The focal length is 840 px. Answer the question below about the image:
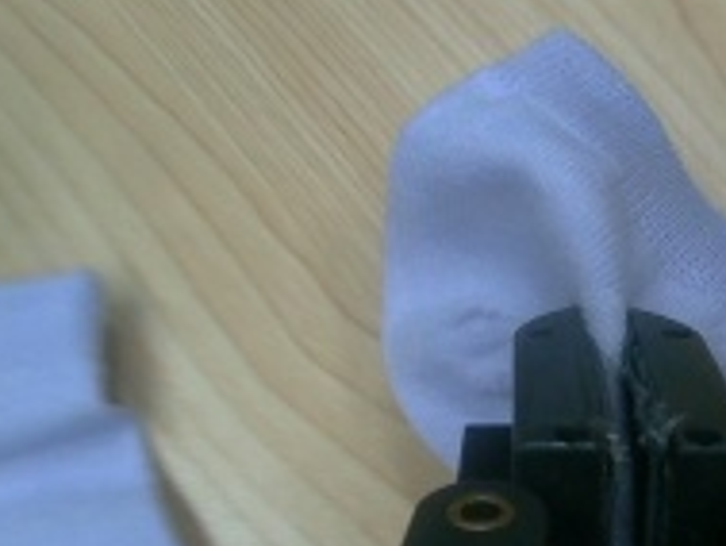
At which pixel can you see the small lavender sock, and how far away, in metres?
(608, 251), 0.104 metres

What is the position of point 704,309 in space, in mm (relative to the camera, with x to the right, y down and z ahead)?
(48, 5, 111)

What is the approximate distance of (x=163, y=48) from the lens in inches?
7.80

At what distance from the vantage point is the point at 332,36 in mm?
189

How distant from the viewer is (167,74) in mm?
194

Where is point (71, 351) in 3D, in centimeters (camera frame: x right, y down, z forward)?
(-4.8, 1.4, 15.1)

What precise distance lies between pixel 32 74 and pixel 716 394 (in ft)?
0.566

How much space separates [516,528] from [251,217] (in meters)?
0.115

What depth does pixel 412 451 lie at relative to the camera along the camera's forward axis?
0.141 metres

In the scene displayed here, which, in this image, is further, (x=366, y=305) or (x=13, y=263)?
(x=13, y=263)

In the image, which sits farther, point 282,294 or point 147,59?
point 147,59

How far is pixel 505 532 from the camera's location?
66 millimetres

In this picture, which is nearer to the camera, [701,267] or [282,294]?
[701,267]

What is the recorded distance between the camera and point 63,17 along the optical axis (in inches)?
8.23

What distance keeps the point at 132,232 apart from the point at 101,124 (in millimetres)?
29

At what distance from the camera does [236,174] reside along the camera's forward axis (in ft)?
0.582

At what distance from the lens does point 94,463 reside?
5.86 inches

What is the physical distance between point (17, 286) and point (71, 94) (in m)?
0.055
